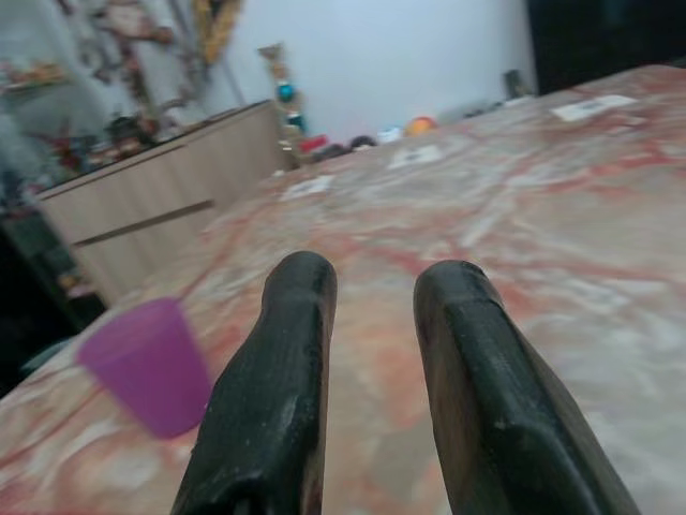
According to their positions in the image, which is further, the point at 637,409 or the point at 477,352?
the point at 637,409

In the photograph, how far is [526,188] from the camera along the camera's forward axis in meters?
0.500

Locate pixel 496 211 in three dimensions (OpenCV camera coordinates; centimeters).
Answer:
(16.9, -4.9, 47.2)

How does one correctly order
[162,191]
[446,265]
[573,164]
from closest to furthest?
1. [446,265]
2. [573,164]
3. [162,191]

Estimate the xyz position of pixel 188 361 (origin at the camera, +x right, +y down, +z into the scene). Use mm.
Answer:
(-109, 74, 309)

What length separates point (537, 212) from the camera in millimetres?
437

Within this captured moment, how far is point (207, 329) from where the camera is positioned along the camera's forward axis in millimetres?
460

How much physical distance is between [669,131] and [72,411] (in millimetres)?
711

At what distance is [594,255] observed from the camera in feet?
1.114

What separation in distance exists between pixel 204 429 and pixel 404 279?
356 millimetres

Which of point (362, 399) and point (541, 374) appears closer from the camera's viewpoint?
point (541, 374)

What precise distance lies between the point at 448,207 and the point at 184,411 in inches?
14.63

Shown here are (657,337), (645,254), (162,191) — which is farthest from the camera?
(162,191)

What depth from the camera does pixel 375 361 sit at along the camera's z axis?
0.319 metres

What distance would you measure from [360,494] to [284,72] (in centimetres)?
152.6

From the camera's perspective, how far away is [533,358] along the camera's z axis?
0.219ft

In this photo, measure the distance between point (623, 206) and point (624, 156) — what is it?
0.136 meters

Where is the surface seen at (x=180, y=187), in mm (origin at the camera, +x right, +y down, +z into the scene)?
(-436, -189, 1179)

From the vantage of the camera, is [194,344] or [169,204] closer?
[194,344]

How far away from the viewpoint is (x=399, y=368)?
0.303m

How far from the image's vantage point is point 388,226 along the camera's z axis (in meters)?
0.543

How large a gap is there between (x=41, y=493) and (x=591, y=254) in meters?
0.450

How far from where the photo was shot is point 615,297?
290 millimetres
